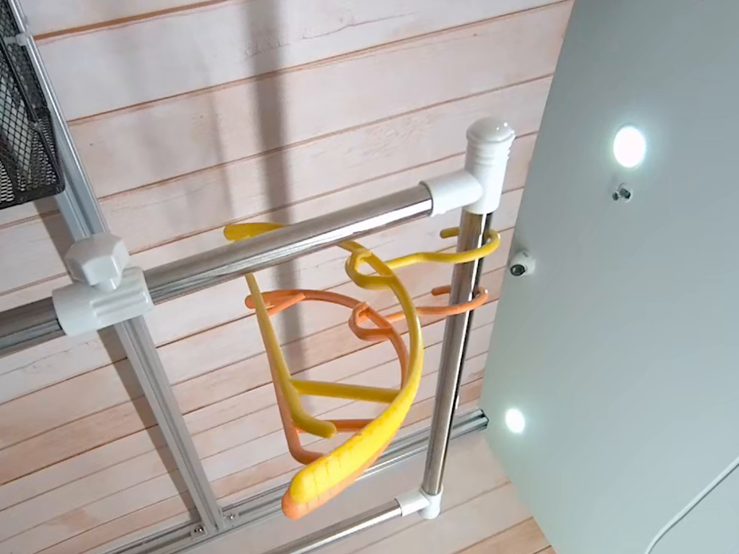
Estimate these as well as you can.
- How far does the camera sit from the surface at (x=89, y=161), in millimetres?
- about 483 mm
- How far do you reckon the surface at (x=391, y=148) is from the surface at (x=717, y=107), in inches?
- about 54.0 in
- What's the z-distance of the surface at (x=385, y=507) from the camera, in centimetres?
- about 59.4 cm
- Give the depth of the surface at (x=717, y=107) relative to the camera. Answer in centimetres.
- about 161.2 cm
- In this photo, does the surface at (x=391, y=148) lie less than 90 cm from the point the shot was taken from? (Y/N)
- Y
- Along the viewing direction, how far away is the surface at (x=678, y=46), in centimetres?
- about 168.0 cm
